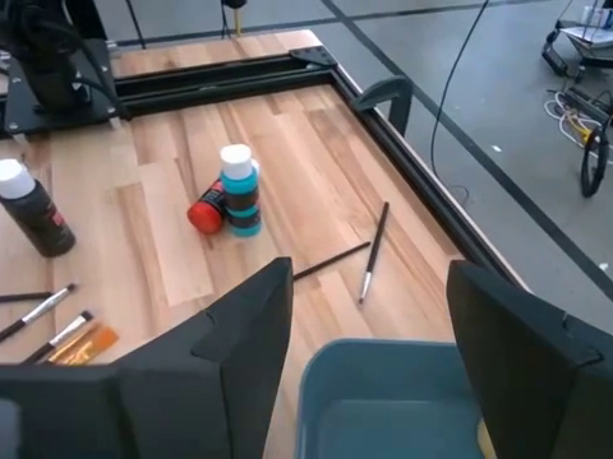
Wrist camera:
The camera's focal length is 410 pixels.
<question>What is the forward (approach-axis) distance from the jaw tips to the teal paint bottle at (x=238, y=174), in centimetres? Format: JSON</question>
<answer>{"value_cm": 26.7}</answer>
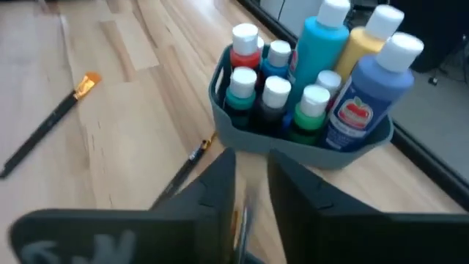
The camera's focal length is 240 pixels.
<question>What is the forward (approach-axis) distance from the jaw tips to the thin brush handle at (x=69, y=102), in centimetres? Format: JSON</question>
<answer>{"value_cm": 22.9}</answer>
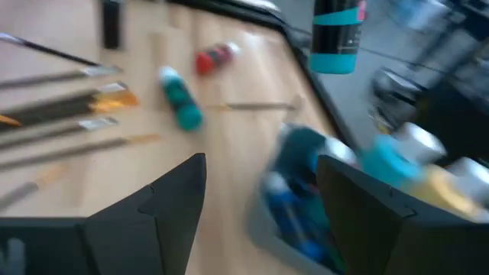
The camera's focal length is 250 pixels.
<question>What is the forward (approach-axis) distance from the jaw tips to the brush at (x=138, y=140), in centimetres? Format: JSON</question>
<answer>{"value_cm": 18.5}</answer>
